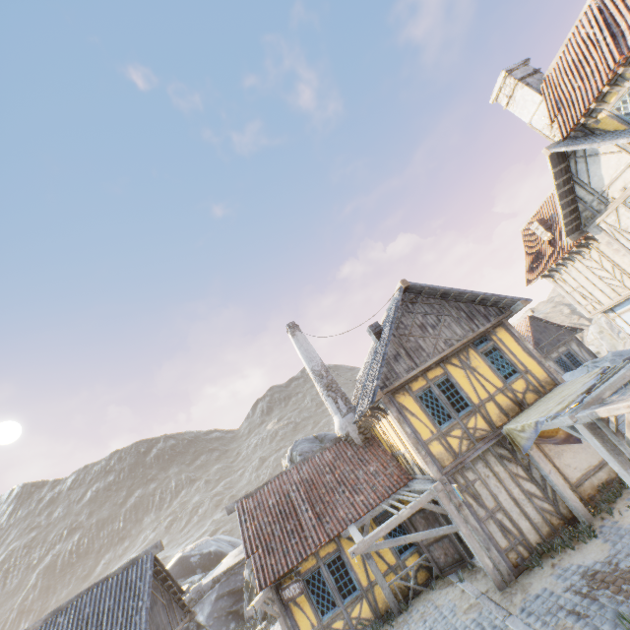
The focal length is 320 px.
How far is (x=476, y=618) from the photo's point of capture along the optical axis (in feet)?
26.9

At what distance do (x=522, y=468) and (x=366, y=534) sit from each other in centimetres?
581

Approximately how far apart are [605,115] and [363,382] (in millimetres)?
13466

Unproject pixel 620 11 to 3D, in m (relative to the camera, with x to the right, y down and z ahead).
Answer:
(9.71, -9.65, 10.01)

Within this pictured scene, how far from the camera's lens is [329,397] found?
15.6 m

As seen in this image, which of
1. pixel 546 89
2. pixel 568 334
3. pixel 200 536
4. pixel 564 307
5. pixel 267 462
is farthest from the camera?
pixel 267 462

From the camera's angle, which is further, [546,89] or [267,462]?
[267,462]

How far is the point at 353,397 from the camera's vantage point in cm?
2133

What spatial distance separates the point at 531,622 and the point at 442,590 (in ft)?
12.5

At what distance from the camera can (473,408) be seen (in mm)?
10641

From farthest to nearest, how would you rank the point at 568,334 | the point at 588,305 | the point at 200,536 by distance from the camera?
the point at 200,536, the point at 568,334, the point at 588,305

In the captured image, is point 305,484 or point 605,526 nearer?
point 605,526

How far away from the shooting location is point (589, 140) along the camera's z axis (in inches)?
430

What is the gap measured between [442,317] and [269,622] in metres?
18.5

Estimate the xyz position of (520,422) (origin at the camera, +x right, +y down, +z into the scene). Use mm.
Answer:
(6052, 3179, 9289)

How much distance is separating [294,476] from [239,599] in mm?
13545

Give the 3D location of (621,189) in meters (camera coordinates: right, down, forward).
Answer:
(10.81, -4.43, 11.11)

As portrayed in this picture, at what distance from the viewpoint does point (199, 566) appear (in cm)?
2922

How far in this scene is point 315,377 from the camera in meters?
16.2

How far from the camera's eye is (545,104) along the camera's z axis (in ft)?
42.7

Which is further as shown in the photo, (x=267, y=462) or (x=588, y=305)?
(x=267, y=462)

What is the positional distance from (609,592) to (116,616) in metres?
14.4

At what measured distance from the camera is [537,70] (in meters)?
14.2
